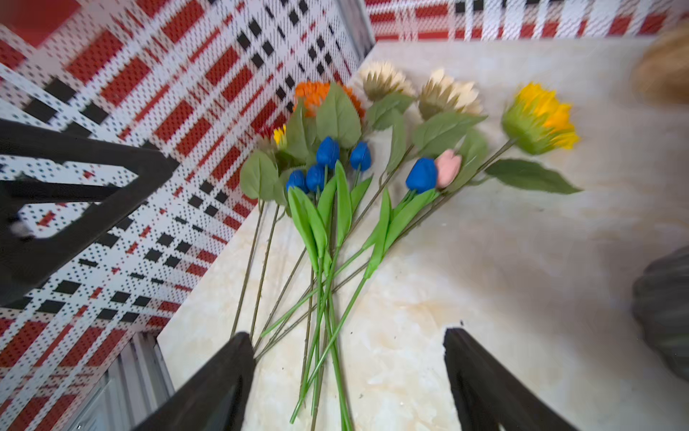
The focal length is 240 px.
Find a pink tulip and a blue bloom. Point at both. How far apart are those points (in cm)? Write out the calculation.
Pink tulip: at (448, 162), depth ≈ 29.8 cm
Blue bloom: at (422, 178), depth ≈ 28.5 cm
Gap across the image ≈ 4.2 cm
Depth gap = 29.8 − 28.5 = 1.3 cm
Straight-line distance = √(gap across the image² + depth gap²) = √(4.2² + 1.3²) = 4.4 cm
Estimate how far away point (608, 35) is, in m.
0.345
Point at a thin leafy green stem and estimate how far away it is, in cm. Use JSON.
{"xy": [262, 202], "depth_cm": 44.9}
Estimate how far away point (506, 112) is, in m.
0.278
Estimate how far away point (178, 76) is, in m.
0.365
